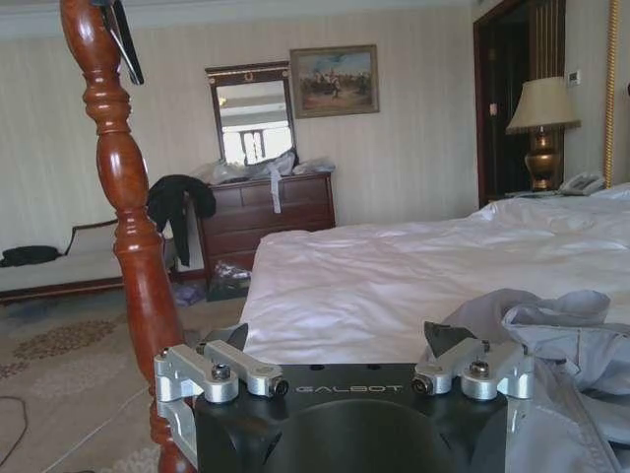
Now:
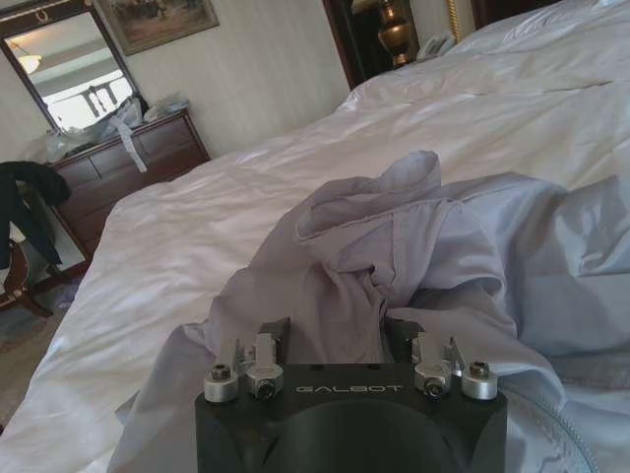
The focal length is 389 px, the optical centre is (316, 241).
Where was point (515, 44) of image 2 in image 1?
out of view
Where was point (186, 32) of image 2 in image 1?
[350, 111]
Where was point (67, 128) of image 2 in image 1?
[232, 161]
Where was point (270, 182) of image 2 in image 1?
[417, 265]
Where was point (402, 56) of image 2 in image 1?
[543, 182]
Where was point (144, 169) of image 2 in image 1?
[278, 211]
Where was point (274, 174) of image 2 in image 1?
[419, 258]
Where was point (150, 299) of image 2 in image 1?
[327, 325]
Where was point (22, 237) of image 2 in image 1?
[170, 236]
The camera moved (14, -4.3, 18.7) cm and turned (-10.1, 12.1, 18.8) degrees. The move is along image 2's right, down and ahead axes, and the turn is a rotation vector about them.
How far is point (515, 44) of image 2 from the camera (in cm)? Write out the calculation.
In image 1: out of view, so can't triangulate
Depth ≈ 106.3 cm
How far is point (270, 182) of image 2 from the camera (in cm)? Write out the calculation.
In image 1: (417, 265)
Lens distortion: small
Without the rotation = (417, 265) rotated by (10.1, -12.1, -18.8) degrees = (326, 177)
Parallax in x = 326 − 270 = 56 px
Pixels from centre = 326 − 316 = 10 px
Depth = (focal length × move right − pixels from centre × move ahead) / parallax = (389 × 14 − 10 × 18.7) / 56 = (5446 − 187) / 56 = 5259 / 56 = 93.9 cm
